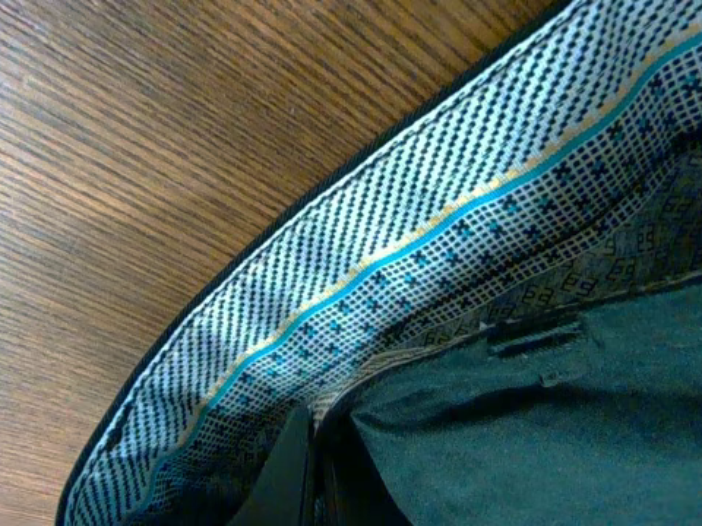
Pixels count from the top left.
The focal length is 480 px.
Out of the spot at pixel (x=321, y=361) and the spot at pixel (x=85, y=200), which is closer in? the spot at pixel (x=85, y=200)
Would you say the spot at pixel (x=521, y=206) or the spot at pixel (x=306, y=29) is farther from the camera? the spot at pixel (x=521, y=206)
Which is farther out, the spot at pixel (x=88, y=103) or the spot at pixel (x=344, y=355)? the spot at pixel (x=344, y=355)
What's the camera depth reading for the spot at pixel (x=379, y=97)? about 8.2 cm
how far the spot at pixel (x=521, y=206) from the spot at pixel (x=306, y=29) about 5.3 cm
